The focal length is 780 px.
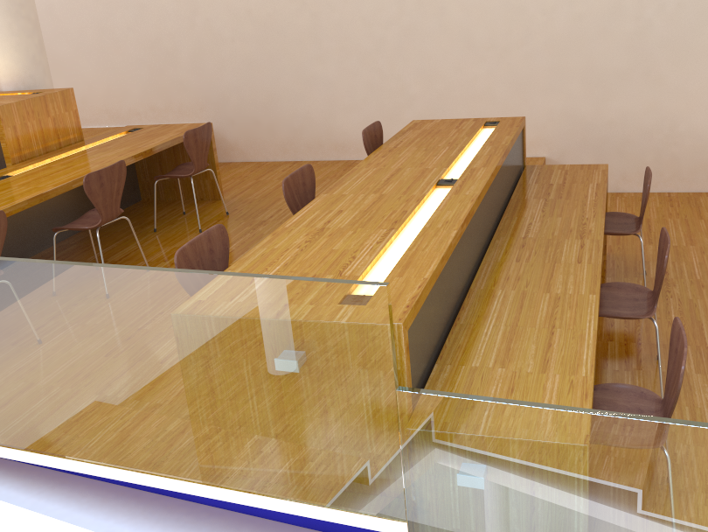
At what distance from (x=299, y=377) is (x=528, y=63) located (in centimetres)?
470

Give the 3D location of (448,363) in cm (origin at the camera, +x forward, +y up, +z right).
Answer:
(264, -33, 32)

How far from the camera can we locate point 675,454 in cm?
193

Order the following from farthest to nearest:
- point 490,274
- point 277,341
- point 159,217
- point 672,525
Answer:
point 159,217 → point 490,274 → point 277,341 → point 672,525

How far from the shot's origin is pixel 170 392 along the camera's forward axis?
2.53 meters

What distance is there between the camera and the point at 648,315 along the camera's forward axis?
10.9 feet

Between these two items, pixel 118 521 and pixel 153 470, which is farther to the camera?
pixel 118 521

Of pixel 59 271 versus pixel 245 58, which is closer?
pixel 59 271

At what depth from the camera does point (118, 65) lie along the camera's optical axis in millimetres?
7441

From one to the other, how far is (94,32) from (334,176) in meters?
2.86

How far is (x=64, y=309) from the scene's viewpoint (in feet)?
8.47

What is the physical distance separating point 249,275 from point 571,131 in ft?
15.6

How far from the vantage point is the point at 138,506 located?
9.80 feet

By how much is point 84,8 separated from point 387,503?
6.46 meters

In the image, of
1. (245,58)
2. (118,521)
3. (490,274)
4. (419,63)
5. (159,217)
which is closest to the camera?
(118,521)

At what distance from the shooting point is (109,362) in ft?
8.49

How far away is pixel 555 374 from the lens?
8.20 feet

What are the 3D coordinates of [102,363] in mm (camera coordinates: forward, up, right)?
(2602, -324, -837)

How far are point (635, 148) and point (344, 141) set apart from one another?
2.49m

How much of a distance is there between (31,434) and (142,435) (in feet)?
1.70

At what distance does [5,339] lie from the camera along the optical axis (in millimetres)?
2747

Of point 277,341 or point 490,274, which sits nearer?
point 277,341

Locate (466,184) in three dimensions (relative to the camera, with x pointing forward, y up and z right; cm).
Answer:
(360, 38, 52)
